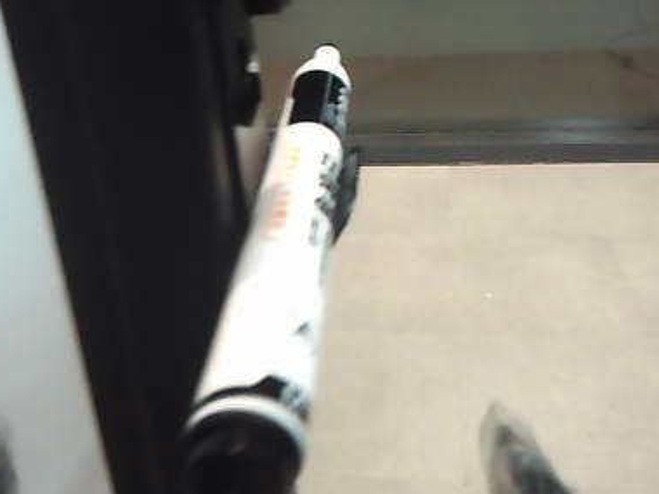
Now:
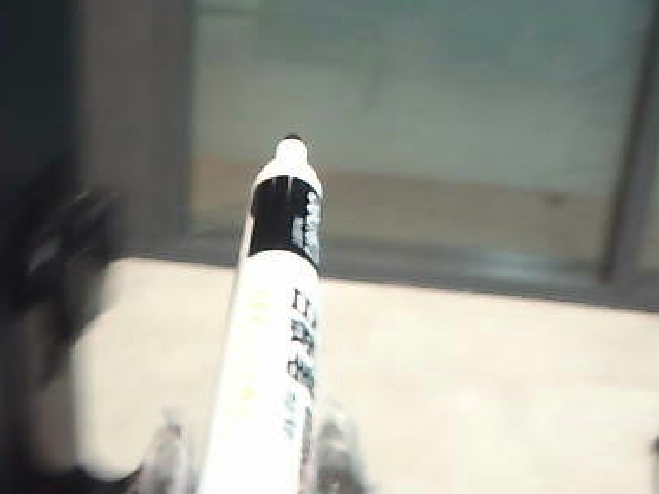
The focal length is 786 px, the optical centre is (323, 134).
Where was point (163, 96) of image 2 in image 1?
hidden
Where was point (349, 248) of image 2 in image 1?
[420, 132]
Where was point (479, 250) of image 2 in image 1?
[552, 124]
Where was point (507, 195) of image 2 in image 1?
[575, 64]
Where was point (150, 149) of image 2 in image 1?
hidden
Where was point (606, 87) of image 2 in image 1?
out of view
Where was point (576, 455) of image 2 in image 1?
out of view
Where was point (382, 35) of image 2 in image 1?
out of view
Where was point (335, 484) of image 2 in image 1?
on the gripper
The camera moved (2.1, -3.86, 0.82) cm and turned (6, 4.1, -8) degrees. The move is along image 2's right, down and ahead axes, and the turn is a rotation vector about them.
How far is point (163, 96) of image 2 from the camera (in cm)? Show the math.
Same point in image 1: hidden, so can't triangulate
Depth ~ 174.3 cm
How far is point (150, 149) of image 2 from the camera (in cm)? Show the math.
Same point in image 1: hidden, so can't triangulate
Depth ~ 177.8 cm
